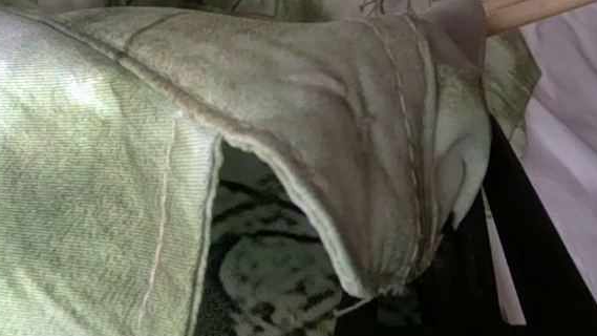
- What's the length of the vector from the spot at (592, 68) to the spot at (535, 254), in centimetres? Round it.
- approximately 43 centimetres
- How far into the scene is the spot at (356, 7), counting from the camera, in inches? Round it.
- approximately 13 inches
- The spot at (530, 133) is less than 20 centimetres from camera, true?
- nope
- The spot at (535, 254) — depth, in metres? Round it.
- approximately 0.09 metres
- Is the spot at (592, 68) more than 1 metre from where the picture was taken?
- nope
